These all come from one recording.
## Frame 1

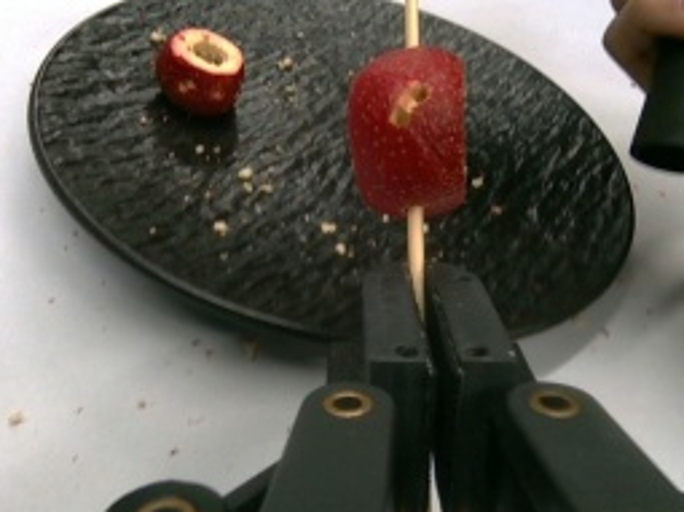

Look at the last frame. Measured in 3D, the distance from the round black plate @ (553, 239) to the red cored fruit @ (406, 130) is one hundred twenty-three millimetres.
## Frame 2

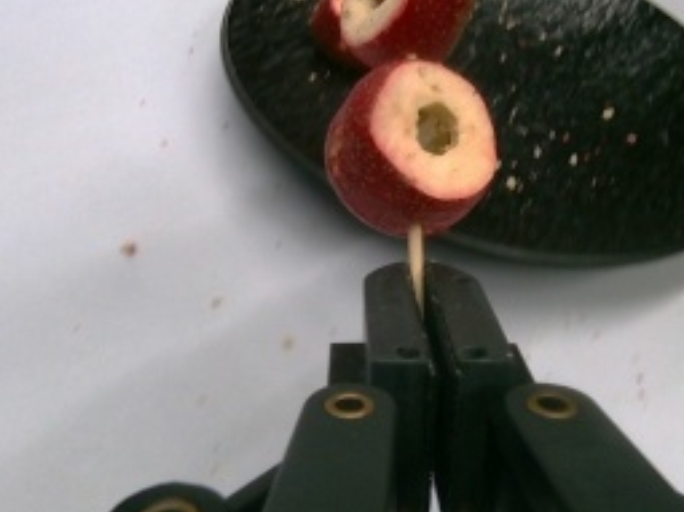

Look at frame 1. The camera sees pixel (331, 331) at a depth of one hundred thirty-nine millimetres.
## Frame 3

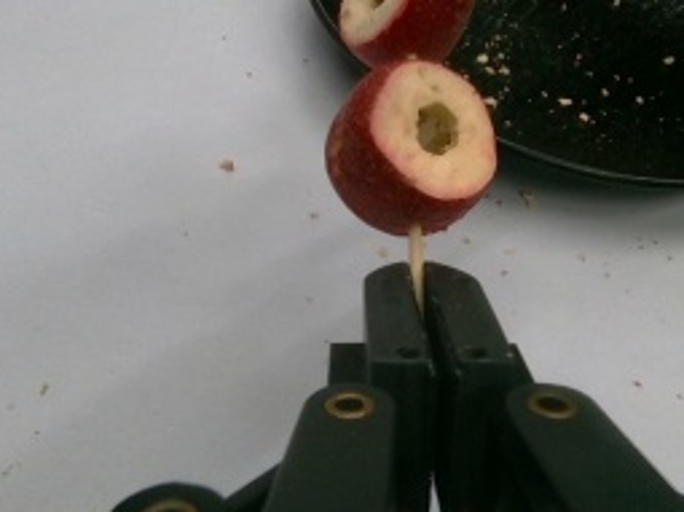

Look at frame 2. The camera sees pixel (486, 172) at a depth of eighty-nine millimetres.
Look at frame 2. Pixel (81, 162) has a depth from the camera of one hundred ninety-five millimetres.
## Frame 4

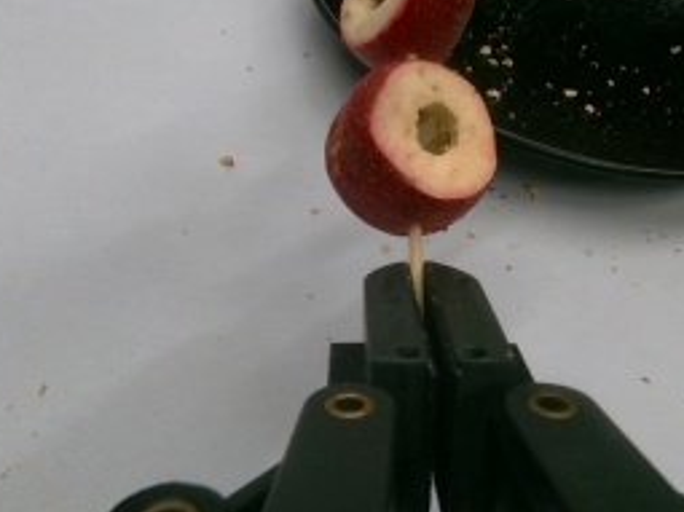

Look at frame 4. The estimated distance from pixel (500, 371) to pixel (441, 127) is thirty-eight millimetres.
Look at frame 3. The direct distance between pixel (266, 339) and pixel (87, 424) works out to forty-five millimetres.
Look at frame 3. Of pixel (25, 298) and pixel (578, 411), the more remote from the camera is pixel (25, 298).
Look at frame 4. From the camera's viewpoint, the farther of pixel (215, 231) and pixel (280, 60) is pixel (280, 60).
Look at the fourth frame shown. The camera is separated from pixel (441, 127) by eighty-nine millimetres.
